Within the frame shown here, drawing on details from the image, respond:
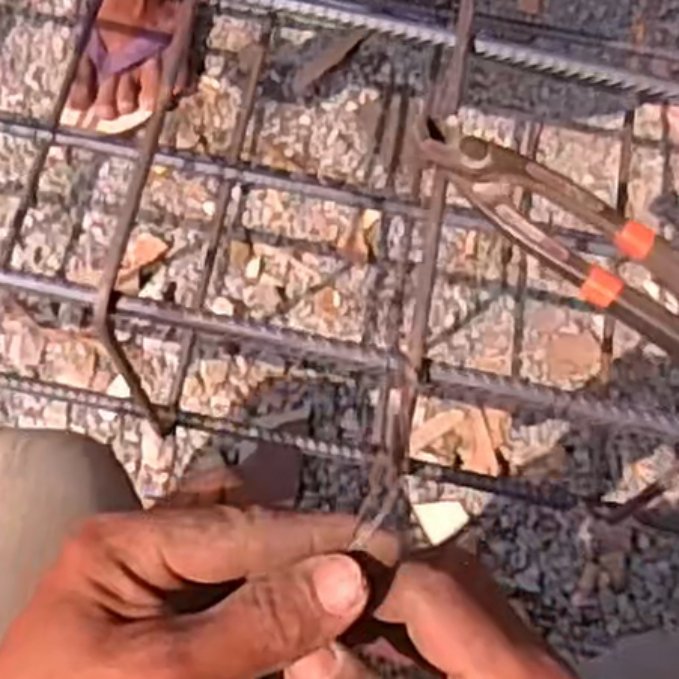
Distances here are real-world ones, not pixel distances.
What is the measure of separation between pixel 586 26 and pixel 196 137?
0.39 metres

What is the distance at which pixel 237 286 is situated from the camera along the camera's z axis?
0.86m

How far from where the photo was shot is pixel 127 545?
30.1cm

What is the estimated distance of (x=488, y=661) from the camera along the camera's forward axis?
30.2 centimetres

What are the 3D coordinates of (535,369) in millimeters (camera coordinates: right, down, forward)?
(157, 22, 856)

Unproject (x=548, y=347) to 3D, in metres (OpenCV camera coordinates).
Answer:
(0.169, 0.004, 0.858)

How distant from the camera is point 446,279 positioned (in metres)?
0.87

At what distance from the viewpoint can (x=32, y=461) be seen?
1.780 feet

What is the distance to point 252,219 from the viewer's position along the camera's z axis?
2.910 ft

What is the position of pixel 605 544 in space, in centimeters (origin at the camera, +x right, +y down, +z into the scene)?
(19.9, 15.0, 81.9)

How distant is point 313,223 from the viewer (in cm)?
89.0

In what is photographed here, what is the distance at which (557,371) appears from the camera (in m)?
0.86

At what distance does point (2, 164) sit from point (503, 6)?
48.2 cm

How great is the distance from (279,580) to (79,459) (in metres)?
0.29

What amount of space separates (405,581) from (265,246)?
58.9cm

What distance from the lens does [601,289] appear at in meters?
0.44

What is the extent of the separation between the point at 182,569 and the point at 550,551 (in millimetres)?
562
